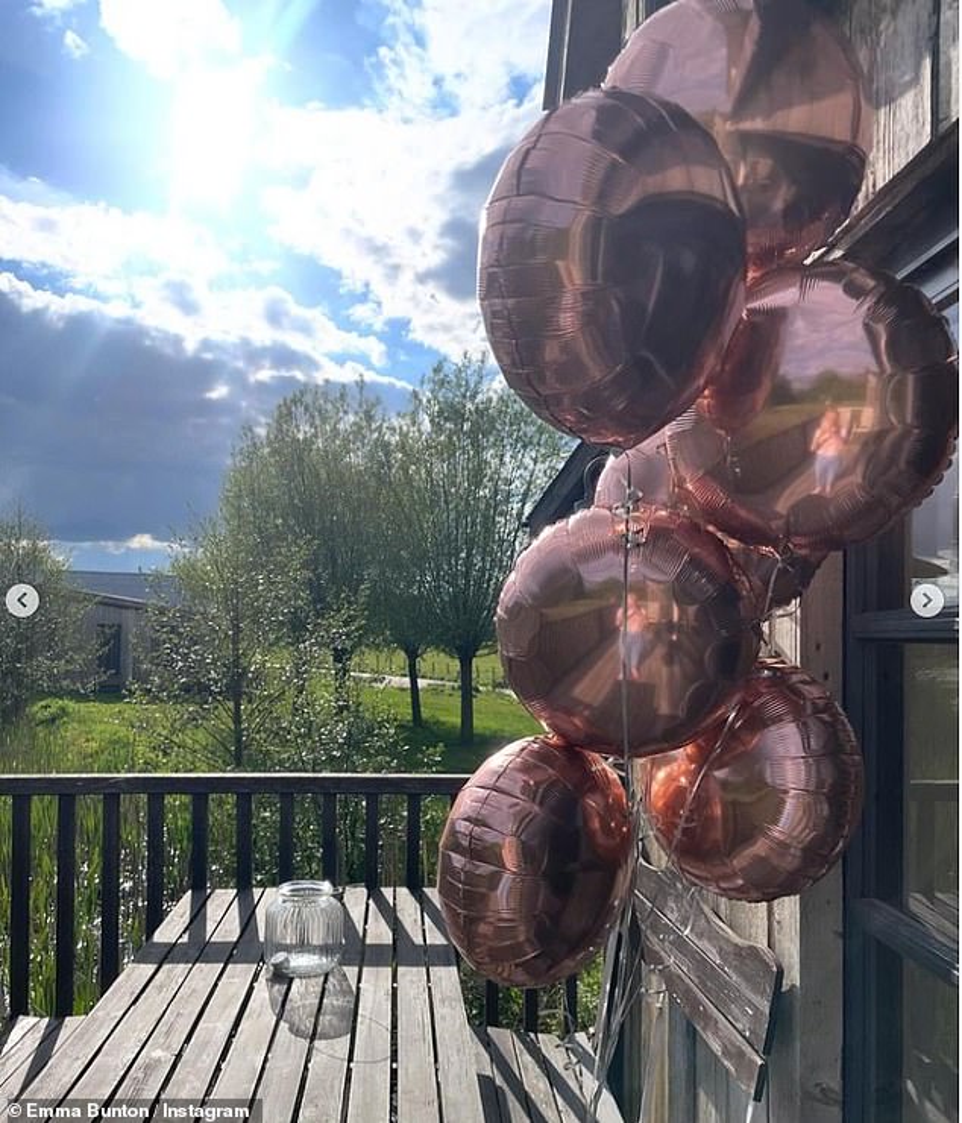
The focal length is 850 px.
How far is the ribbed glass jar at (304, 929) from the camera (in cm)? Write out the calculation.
Opposite edges: (303, 880), (303, 978)
Real span ≈ 22.1 cm
Span in the image = 978 - 880 = 98 px
Distance from the camera = focal length * real span / span in the image = 850 * 22.1 / 98 = 191.7 cm
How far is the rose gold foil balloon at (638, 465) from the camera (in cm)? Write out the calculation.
Opposite edges: (596, 484), (673, 484)
Real span ≈ 10.9 cm
Span in the image = 673 - 596 = 77 px
Distance from the camera = focal length * real span / span in the image = 850 * 10.9 / 77 = 120.3 cm
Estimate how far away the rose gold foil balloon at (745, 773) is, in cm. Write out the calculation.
Opposite edges: (677, 870), (848, 718)
Real span ≈ 25.5 cm
Span in the image = sqrt((848 - 677)^2 + (870 - 718)^2) = 229 px
Distance from the camera = focal length * real span / span in the image = 850 * 25.5 / 229 = 94.7 cm
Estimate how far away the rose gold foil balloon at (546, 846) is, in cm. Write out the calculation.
Opposite edges: (533, 735), (533, 989)
Real span ≈ 30.0 cm
Span in the image = 989 - 735 = 254 px
Distance from the camera = focal length * real span / span in the image = 850 * 30.0 / 254 = 100.4 cm
